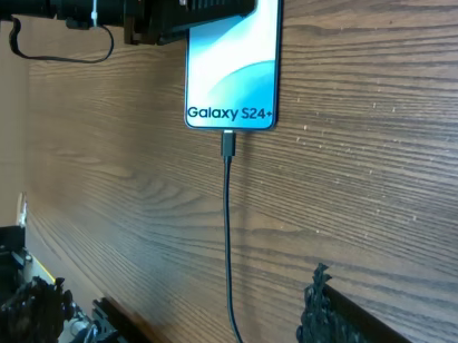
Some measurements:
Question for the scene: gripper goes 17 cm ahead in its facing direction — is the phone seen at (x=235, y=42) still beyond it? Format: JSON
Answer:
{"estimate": true}
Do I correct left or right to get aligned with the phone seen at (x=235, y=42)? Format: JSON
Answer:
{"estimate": "right"}
